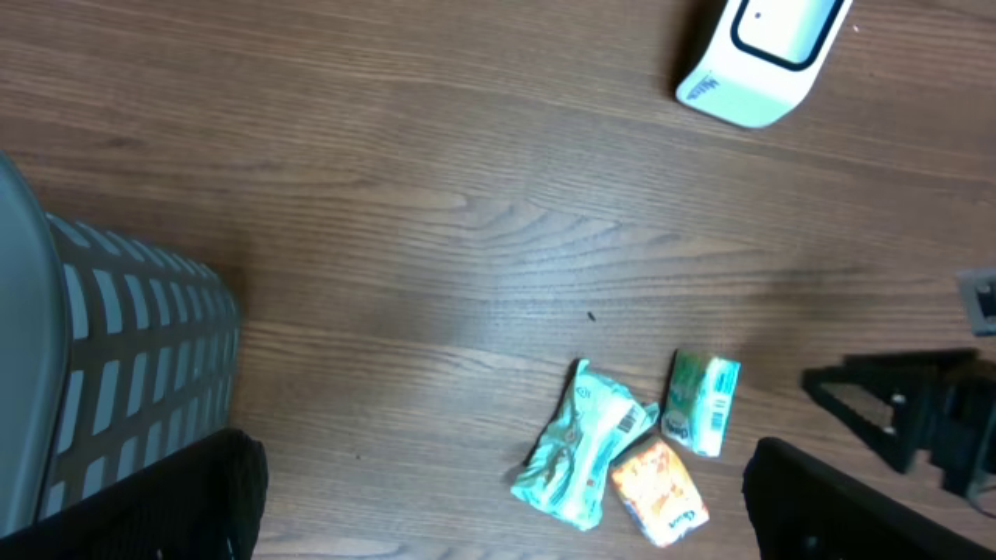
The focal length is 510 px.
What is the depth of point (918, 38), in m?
0.468
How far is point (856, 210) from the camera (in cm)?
45.9
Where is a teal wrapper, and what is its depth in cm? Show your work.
Pixel: (603, 419)
Edge pixels: (551, 514), (621, 384)
Span in pixels = sqrt((621 - 551)^2 + (514 - 384)^2) = 148 px
Physical span: about 11.3 cm
Distance = focal length * physical span / span in pixels = 510 * 11.3 / 148 = 38.9 cm
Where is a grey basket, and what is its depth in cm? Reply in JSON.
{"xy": [133, 399], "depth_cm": 20.7}
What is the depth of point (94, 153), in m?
0.375
